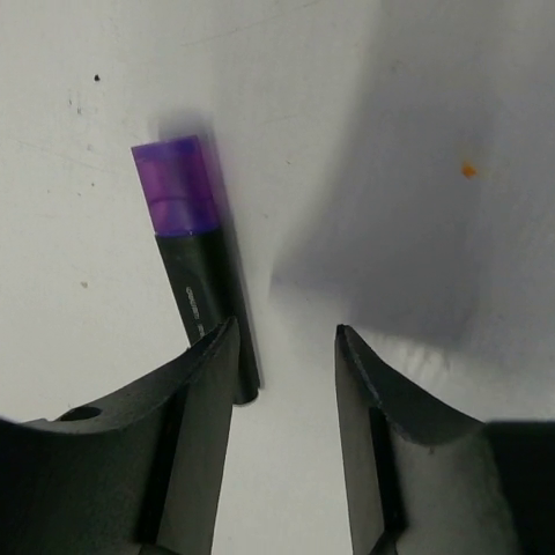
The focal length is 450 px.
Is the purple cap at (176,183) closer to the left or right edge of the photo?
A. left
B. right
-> A. left
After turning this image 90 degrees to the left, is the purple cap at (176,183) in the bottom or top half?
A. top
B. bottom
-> B. bottom
